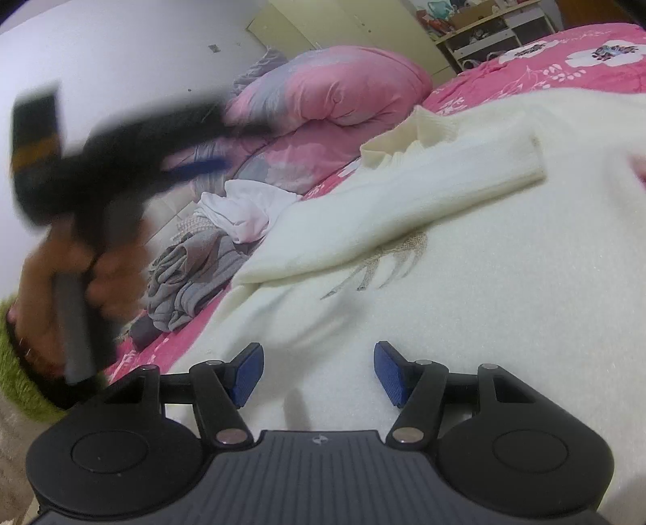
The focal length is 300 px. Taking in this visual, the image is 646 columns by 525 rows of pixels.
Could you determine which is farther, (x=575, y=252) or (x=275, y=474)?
(x=575, y=252)

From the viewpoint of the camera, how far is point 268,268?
351 millimetres

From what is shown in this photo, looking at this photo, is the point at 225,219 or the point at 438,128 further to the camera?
the point at 225,219

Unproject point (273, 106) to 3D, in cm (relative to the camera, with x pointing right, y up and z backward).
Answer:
(-11.2, 40.1, -61.6)

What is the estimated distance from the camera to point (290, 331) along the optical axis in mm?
240

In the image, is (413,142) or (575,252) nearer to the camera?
(575,252)

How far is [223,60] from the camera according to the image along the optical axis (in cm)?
158.4

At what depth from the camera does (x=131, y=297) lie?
175 millimetres

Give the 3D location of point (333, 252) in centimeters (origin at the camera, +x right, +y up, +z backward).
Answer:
(1.1, 2.3, -27.3)

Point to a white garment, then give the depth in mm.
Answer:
[242,210], 667 mm

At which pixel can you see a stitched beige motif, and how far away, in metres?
[415, 243], 0.214 metres

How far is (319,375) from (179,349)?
0.352 metres

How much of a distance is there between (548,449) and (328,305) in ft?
0.639

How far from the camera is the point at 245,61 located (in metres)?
1.706

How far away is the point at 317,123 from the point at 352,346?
627mm

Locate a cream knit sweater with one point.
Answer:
(485, 291)

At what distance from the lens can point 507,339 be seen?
10.4 cm

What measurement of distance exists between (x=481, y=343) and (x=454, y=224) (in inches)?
4.20

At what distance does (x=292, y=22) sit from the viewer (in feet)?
5.073

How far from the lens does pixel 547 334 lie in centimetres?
9.1
